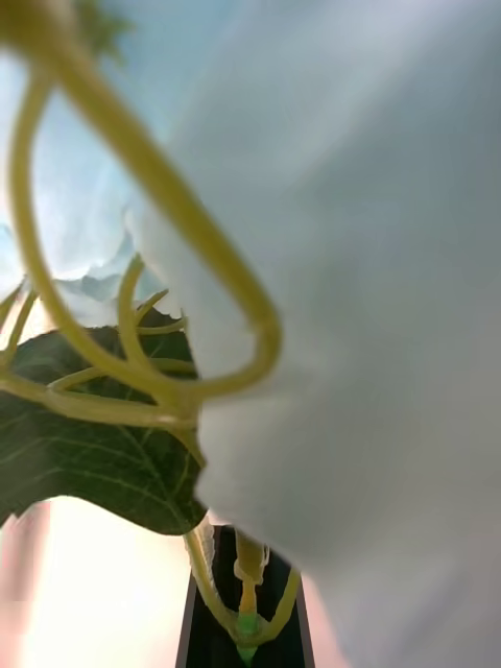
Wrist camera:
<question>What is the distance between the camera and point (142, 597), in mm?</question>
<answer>Looks like 290 mm.</answer>
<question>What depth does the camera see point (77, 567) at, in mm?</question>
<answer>About 293 mm from the camera.</answer>
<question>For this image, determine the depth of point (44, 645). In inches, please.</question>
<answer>Around 11.3 in.</answer>
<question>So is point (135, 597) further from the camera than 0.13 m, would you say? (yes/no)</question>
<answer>yes</answer>
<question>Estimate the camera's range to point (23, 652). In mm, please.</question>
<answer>288 mm from the camera.</answer>
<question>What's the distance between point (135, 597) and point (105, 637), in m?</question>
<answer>0.034 m</answer>
